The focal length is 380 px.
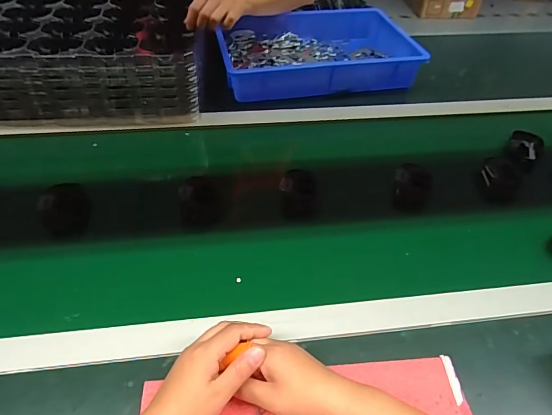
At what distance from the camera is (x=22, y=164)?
77.0 cm

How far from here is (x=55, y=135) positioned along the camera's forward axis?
0.784 metres

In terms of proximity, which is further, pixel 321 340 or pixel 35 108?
pixel 35 108

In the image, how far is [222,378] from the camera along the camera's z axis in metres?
0.353

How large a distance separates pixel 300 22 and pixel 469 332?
0.805m

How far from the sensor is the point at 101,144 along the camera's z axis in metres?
0.842

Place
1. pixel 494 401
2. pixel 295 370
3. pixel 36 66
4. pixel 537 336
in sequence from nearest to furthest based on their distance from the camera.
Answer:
pixel 295 370, pixel 494 401, pixel 537 336, pixel 36 66

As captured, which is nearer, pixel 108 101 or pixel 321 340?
pixel 321 340

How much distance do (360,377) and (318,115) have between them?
653 mm

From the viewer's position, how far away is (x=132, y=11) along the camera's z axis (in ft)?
2.572

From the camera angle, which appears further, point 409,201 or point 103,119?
point 103,119

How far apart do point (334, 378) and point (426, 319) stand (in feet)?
0.617

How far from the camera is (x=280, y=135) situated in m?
1.018

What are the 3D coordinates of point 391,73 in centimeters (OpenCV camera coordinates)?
(25.0, -29.0, 82.0)

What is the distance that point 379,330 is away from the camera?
46.8cm

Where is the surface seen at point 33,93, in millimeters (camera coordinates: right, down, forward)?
(-437, -205, 675)

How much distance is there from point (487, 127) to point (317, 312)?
1.837 ft

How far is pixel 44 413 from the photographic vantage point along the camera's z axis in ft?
1.287

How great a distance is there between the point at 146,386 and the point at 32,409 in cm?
11.9

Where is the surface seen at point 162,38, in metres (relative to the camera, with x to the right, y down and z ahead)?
(-0.203, -0.303, 0.674)

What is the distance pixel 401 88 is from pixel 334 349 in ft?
2.091

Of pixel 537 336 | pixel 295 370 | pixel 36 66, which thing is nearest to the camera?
pixel 295 370

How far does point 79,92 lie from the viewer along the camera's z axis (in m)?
0.677
